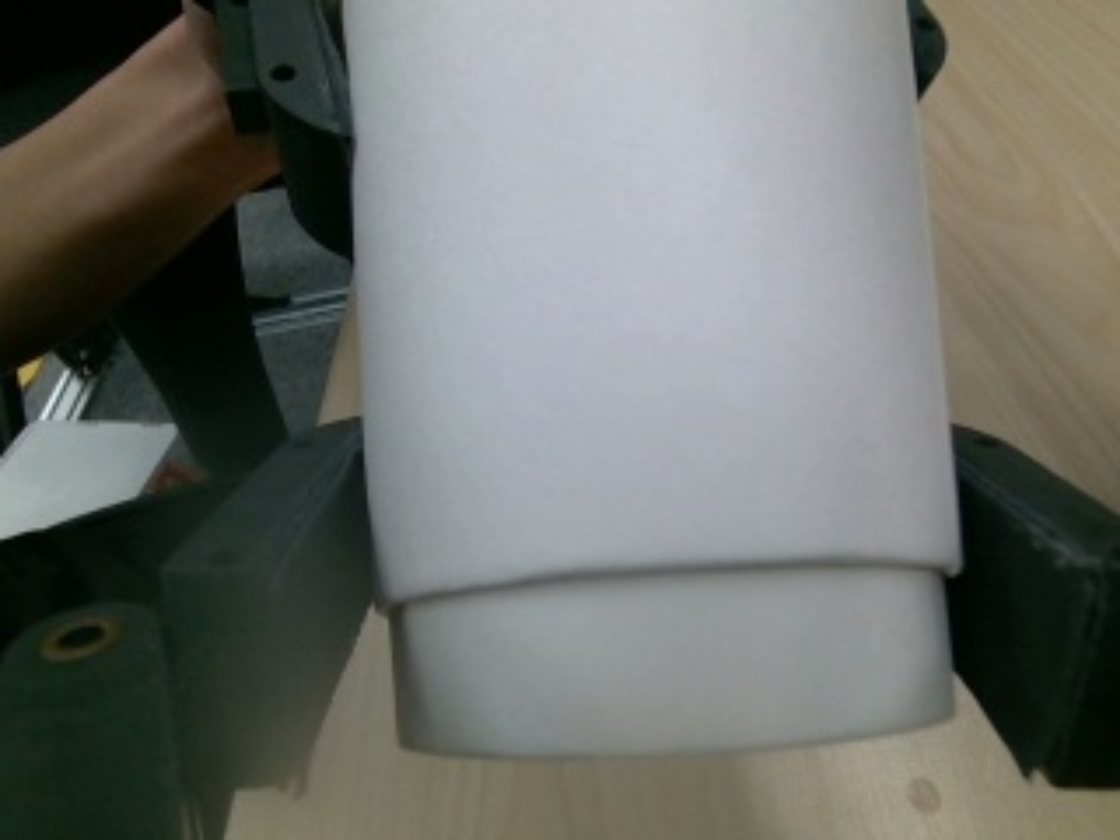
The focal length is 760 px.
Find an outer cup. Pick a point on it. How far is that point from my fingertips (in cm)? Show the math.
Where the fingertips would meet: at (629, 463), depth ≈ 11.2 cm
Outer cup: at (642, 285), depth ≈ 7.1 cm
Forward = object depth − fingertip depth = 7.1 − 11.2 = -4.1 cm
Right of the fingertips ≈ -0.2 cm
Down from the fingertips ≈ -1.9 cm
Total distance = √(forward² + right² + down²) = √((-4.1)² + (-0.2)² + (-1.9)²) = 4.5 cm
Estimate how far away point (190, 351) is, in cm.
40.3
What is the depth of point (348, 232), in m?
0.098
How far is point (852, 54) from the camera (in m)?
0.079
